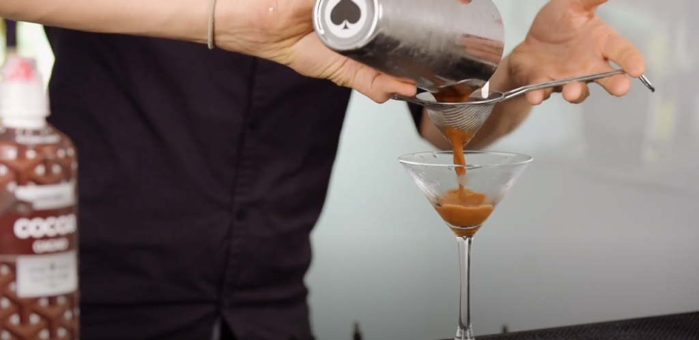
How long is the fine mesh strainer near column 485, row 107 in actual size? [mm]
around 216 millimetres
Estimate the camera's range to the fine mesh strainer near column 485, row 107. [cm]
around 89.7 centimetres
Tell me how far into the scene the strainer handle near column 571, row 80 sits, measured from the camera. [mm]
around 888 millimetres
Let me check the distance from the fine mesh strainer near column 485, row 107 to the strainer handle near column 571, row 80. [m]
around 0.077 metres
